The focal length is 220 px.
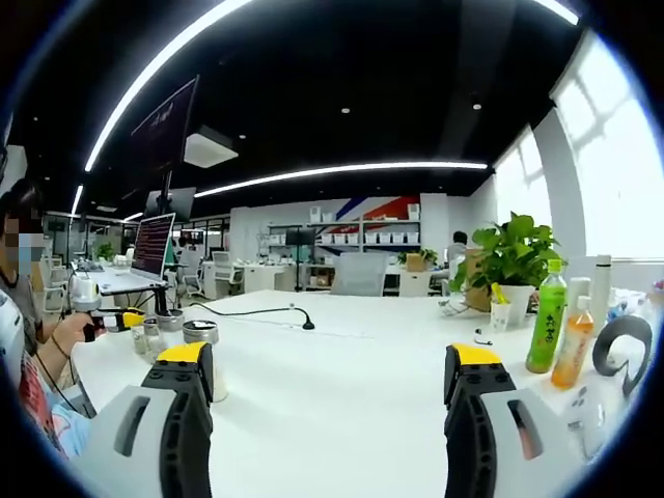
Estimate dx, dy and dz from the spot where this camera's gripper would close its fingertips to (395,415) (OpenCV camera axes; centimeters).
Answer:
(8.0, 17.7, 10.0)

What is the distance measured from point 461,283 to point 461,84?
7.327 feet

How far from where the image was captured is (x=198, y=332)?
23.6 centimetres

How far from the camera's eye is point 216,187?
4.37 m

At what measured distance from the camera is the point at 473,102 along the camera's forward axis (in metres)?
1.70

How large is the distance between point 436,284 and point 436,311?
243.3 cm

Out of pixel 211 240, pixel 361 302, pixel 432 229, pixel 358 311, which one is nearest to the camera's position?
pixel 358 311

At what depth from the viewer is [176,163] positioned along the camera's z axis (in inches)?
20.50

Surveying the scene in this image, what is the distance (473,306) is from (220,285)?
4.14m

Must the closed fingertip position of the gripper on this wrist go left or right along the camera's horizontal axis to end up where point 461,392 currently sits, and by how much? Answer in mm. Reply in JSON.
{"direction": "right", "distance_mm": 41}

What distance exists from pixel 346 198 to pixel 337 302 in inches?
190.09

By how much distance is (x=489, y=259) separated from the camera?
0.56 metres

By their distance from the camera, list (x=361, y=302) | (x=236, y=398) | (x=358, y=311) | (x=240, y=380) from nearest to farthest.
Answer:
(x=236, y=398)
(x=240, y=380)
(x=358, y=311)
(x=361, y=302)

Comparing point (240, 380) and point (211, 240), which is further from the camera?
point (211, 240)

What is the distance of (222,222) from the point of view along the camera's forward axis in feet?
17.91

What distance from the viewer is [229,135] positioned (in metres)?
2.58

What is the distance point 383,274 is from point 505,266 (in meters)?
1.05

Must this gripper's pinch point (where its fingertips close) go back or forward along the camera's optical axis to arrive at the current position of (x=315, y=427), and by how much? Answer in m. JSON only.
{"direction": "forward", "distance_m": 0.082}

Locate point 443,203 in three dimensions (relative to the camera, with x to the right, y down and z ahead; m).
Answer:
(2.816, -1.106, 4.838)

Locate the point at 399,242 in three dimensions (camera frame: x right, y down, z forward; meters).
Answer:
(1.644, -0.144, 4.973)

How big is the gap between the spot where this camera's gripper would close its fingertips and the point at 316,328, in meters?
0.54

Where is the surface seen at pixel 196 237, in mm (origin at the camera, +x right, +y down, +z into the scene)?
(-3527, -299, 5015)

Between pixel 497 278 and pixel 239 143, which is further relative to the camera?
pixel 239 143

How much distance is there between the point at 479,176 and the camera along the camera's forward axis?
148.83 inches

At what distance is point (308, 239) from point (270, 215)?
1996mm

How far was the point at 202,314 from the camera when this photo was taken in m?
0.68
